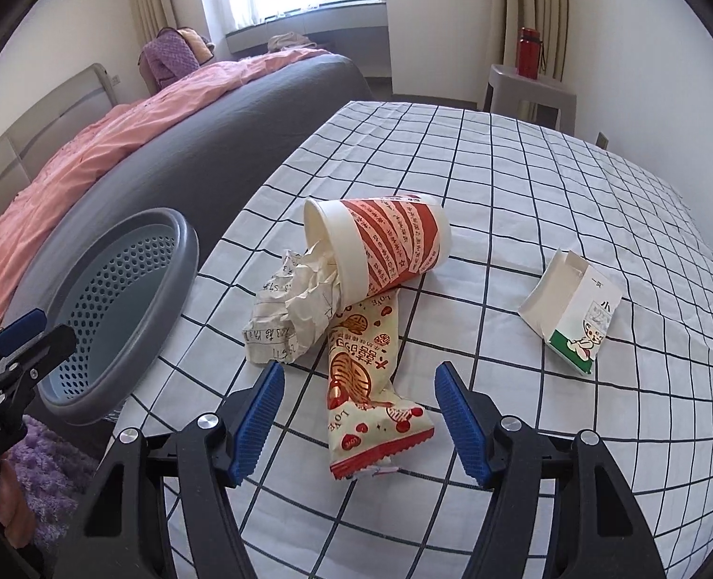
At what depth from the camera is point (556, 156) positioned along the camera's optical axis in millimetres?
315

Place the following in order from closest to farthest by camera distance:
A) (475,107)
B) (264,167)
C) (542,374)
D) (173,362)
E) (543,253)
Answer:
(542,374)
(173,362)
(543,253)
(264,167)
(475,107)

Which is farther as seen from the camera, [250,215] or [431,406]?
[250,215]

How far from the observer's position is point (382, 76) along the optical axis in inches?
73.85

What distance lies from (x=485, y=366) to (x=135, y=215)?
41.4 cm

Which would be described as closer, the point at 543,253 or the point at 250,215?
the point at 543,253

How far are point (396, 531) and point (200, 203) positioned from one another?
55.9cm

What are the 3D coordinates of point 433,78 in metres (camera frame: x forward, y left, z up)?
(1.455, -0.491, 1.363)

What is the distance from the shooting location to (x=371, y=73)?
187.2 cm

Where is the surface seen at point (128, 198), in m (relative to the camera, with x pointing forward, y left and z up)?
(0.345, 0.371, 0.148)

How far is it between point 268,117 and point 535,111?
83.9 centimetres

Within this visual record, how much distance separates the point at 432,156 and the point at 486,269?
180 mm

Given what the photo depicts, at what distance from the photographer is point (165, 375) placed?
6.67 inches

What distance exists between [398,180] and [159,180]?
0.400m

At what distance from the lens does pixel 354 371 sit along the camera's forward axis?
14.8 cm

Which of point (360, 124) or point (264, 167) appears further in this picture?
point (264, 167)

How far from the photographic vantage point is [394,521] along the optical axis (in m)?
0.113

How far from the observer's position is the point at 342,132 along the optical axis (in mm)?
353

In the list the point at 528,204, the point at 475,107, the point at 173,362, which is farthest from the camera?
the point at 475,107

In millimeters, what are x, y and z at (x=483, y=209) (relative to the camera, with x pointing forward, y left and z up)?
(246, -119, 75)

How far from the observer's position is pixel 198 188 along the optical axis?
460 millimetres

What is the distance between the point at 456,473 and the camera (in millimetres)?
126

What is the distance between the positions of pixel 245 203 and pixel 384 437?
0.600m
